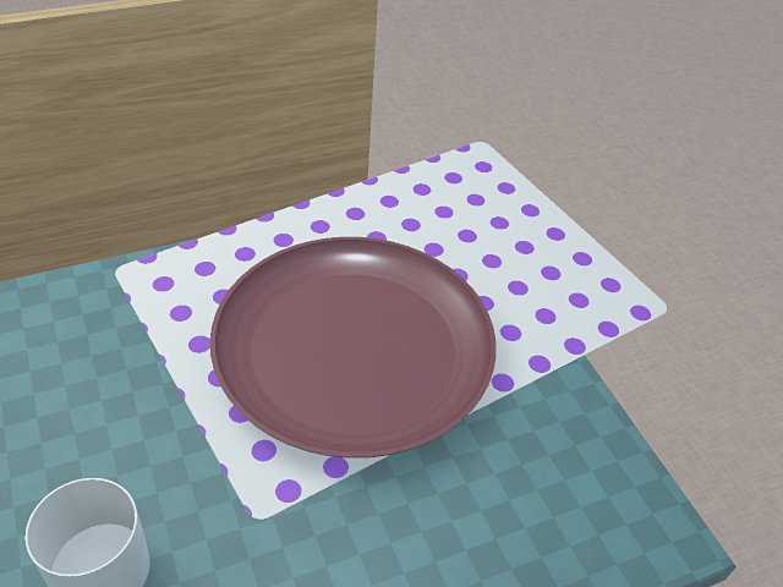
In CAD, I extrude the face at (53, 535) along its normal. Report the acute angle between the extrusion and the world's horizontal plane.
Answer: 1 deg
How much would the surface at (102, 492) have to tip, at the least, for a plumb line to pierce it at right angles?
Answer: 90 deg
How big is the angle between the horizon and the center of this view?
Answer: 47 deg
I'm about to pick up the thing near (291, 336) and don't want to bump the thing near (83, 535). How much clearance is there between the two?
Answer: 4.9in
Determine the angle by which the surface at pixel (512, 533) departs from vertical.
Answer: 90 deg
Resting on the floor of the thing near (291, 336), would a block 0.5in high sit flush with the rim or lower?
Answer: Yes
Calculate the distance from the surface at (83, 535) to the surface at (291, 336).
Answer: 10.2in
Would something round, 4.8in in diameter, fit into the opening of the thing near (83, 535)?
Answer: No
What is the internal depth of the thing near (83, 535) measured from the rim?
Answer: 2.6in
